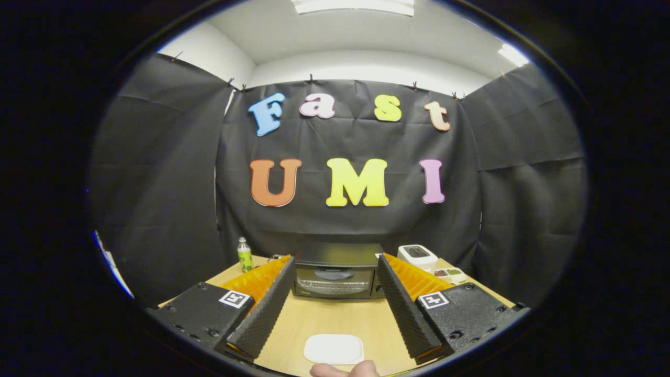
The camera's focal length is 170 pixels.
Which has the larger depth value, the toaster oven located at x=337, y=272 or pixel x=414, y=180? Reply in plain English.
Of the toaster oven located at x=337, y=272 and pixel x=414, y=180, the more distant from the viewpoint is pixel x=414, y=180.
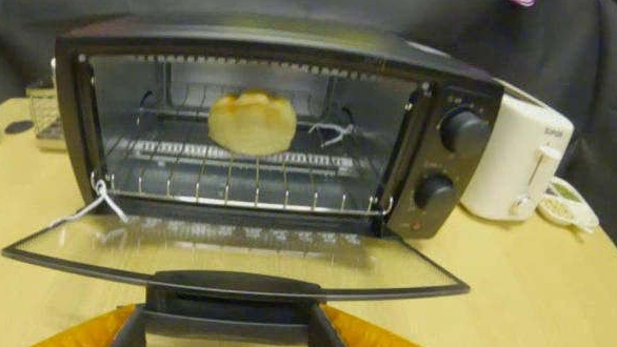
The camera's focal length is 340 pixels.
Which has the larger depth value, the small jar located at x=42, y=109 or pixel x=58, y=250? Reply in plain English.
Of the small jar located at x=42, y=109 and pixel x=58, y=250, the more distant from the viewpoint is the small jar located at x=42, y=109.
